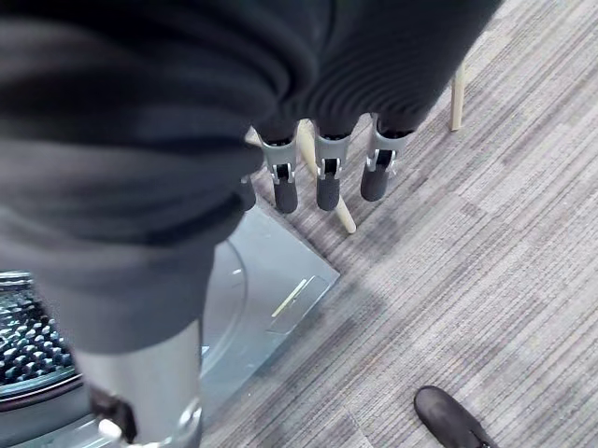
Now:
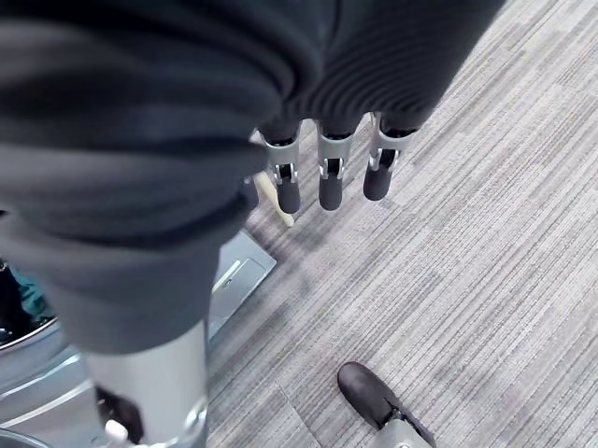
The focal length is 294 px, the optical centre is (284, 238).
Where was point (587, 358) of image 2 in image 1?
out of view
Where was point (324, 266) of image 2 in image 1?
[395, 281]
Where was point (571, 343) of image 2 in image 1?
out of view
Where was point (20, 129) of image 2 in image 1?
on the gripper
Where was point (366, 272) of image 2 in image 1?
[448, 291]
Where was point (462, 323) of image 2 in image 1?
[571, 360]
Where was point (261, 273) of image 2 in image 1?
[324, 287]
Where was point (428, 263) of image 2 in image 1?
[527, 286]
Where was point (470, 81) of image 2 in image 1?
[573, 63]
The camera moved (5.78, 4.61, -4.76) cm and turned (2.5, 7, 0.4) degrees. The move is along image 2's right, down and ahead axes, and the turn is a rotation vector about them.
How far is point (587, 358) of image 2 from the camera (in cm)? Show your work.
Match in image 1: out of view, so can't triangulate
Estimated depth ≈ 45.4 cm
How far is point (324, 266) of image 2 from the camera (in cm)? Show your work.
Match in image 1: (395, 281)
Lens distortion: small
Without the rotation = (395, 281) rotated by (-2.5, -7, -0.4) degrees = (357, 292)
Disparity in x = 357 - 324 = 33 px
Pixels from centre = 357 - 284 = 73 px
Depth = (focal length * move right - pixels from centre * move ahead) / disparity = (294 * 5.78 - 73 * (-4.76)) / 33 = (1699.32 - (-347.48)) / 33 = 2046.8 / 33 = 62.0 cm
